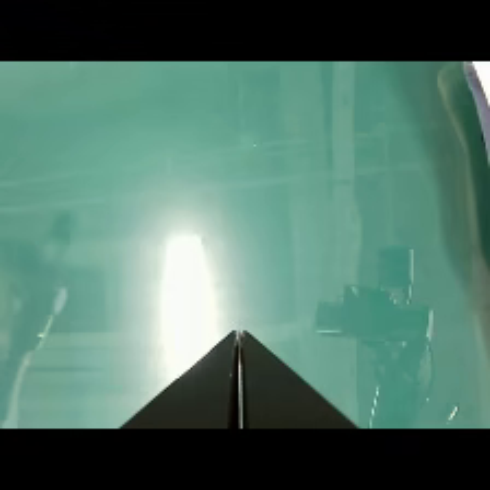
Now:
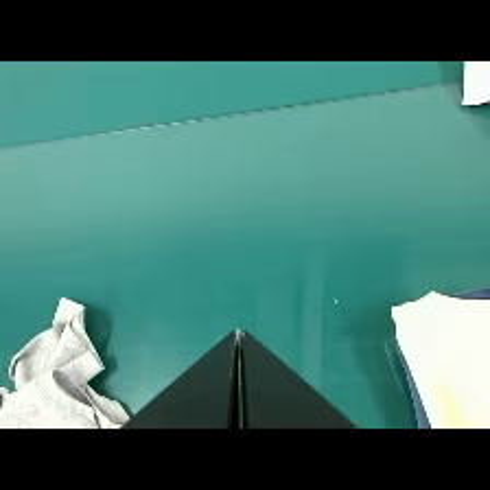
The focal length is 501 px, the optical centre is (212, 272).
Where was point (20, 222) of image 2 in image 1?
out of view
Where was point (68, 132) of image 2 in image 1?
out of view
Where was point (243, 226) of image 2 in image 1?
out of view
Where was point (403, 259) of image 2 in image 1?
out of view
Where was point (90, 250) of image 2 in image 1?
out of view
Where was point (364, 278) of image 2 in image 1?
out of view
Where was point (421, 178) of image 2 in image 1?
out of view
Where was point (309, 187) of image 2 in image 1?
out of view
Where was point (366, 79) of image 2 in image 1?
out of view
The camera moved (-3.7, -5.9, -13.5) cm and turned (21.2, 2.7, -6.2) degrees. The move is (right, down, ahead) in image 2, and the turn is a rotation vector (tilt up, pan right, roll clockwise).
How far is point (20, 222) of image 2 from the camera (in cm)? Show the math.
Same point in image 1: out of view, so can't triangulate
Estimated depth ≈ 67.7 cm
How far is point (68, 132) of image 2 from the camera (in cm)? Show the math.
Same point in image 1: out of view, so can't triangulate
Estimated depth ≈ 71.0 cm
